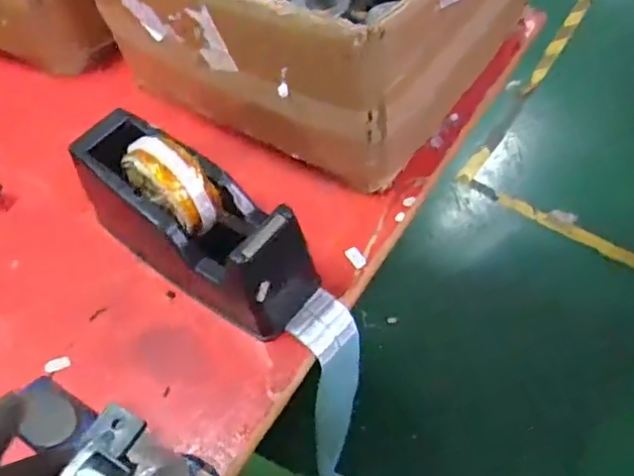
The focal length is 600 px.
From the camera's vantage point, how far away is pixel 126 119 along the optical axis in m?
0.471

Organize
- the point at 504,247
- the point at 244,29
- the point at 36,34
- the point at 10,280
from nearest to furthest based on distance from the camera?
1. the point at 244,29
2. the point at 10,280
3. the point at 36,34
4. the point at 504,247

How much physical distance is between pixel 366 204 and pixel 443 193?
0.946 meters

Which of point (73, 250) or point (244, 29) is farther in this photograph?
point (73, 250)

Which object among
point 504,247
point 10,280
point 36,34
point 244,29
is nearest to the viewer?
point 244,29

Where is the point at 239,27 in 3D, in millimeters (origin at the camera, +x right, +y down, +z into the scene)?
(-55, -151, 430)

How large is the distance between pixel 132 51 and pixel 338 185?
235 millimetres

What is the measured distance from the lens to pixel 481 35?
528 millimetres

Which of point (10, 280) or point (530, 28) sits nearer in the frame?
point (10, 280)

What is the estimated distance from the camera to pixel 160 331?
471 millimetres

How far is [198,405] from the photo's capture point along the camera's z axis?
1.436ft

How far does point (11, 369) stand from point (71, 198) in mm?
163

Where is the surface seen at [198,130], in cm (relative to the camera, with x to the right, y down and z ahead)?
(-11.3, -10.2, 56.9)

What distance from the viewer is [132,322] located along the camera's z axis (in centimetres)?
47.8

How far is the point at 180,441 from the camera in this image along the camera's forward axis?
0.422m

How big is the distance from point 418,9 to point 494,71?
21.7 cm

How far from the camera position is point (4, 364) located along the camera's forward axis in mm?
468

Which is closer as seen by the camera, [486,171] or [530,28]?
[530,28]

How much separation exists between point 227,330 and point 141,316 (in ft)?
0.235

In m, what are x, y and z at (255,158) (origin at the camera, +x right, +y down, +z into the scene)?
(-0.056, -0.072, 0.547)

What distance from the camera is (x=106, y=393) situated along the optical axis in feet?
1.455

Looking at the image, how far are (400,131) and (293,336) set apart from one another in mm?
181

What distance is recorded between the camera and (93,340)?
1.551 ft
